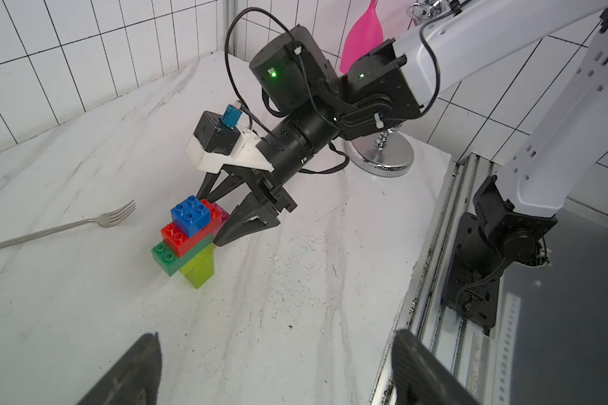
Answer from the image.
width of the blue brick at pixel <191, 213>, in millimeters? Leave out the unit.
38
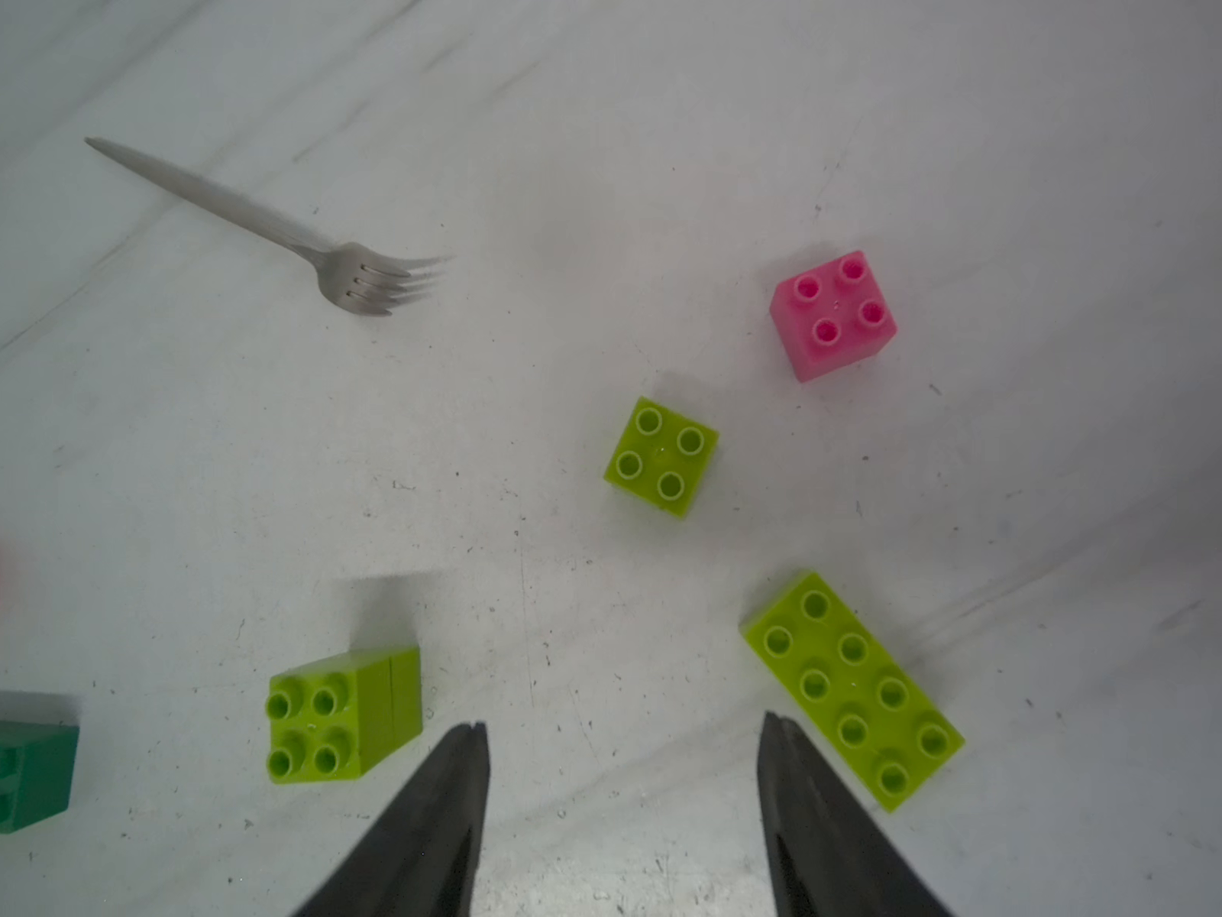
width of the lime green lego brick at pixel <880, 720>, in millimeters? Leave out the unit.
31
